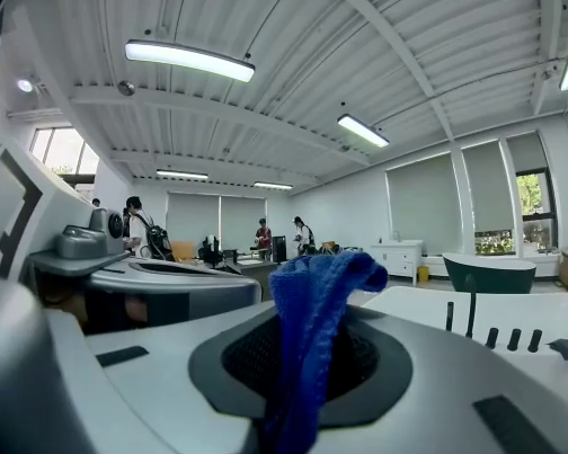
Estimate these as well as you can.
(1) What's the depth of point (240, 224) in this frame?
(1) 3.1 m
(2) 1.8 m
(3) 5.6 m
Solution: (3) 5.6 m
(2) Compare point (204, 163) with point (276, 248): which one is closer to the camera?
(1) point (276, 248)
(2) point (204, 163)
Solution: (2) point (204, 163)
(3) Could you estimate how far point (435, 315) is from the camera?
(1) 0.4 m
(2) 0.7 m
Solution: (2) 0.7 m
